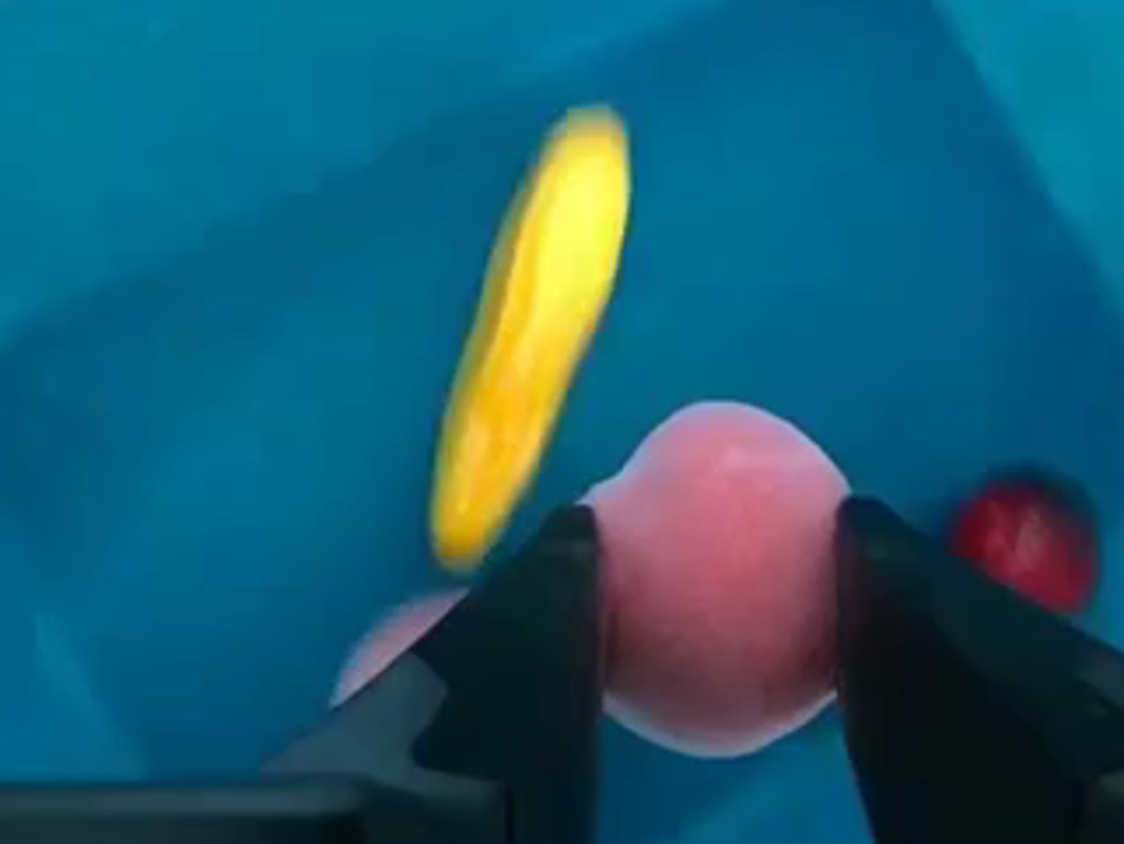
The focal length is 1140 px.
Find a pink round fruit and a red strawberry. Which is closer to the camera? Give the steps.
Pink round fruit: at (716, 509), depth ≈ 10.1 cm
Red strawberry: at (1027, 541), depth ≈ 17.1 cm
Depths: 10.1 < 17.1
Answer: pink round fruit
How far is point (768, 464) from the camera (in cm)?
10.5
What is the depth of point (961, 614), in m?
0.079
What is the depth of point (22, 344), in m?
0.148
